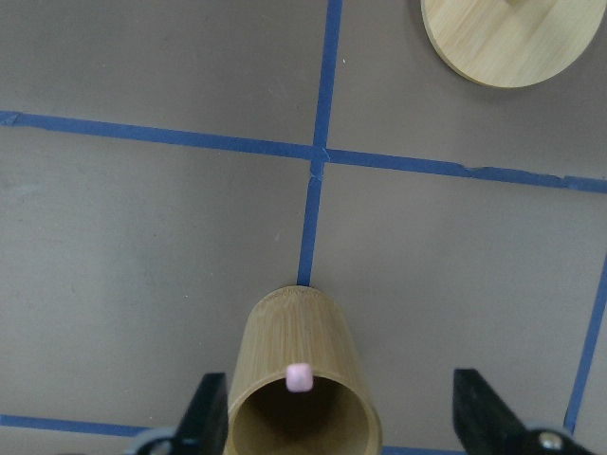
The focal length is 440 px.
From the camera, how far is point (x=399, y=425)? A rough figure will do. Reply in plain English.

Maybe 37cm.

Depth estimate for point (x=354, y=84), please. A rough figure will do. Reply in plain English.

Looks like 31cm.

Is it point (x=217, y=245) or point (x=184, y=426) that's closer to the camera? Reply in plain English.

The closer one is point (x=184, y=426).

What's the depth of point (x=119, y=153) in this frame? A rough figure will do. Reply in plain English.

That's 32cm.

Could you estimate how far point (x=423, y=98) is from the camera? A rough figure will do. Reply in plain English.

Close to 32cm.

